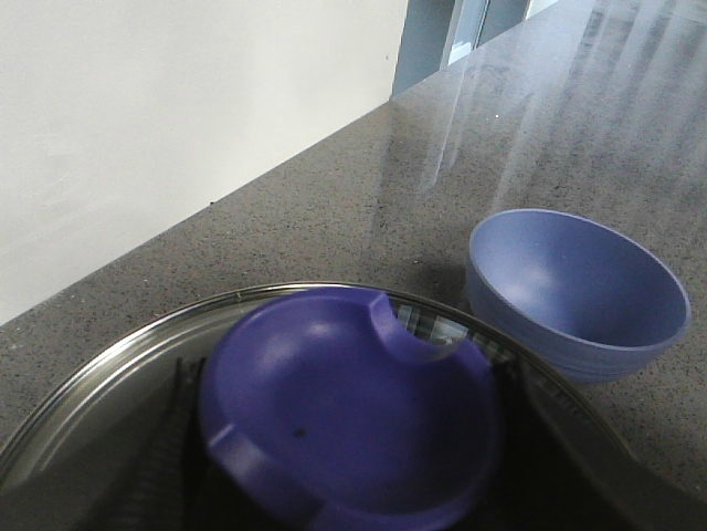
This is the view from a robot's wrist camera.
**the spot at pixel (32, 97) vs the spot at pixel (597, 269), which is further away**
spot at pixel (597, 269)

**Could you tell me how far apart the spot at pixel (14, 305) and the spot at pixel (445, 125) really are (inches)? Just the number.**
20.9

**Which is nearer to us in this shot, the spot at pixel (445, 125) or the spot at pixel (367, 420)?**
spot at pixel (367, 420)

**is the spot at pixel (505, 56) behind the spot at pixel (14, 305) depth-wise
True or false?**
true

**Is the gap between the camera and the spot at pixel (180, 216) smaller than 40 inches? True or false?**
true

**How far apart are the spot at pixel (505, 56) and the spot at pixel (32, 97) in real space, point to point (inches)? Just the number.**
33.6

